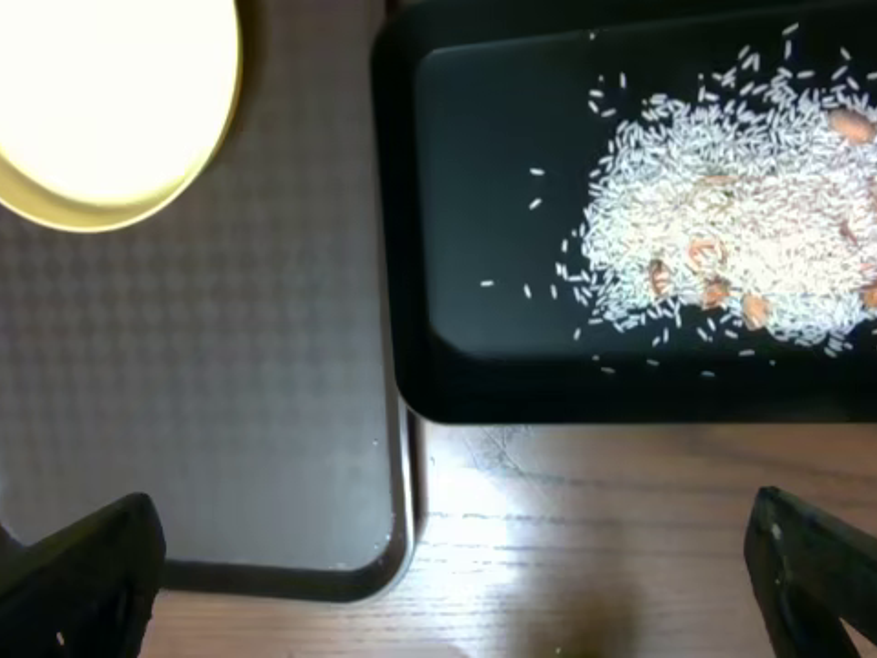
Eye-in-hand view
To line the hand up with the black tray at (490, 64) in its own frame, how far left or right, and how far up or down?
Right by 2.1 cm and up by 6.8 cm.
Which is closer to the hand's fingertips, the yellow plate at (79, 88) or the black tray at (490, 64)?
The black tray.
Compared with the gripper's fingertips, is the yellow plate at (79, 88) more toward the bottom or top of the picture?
Top.
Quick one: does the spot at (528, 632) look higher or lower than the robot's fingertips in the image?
Lower.
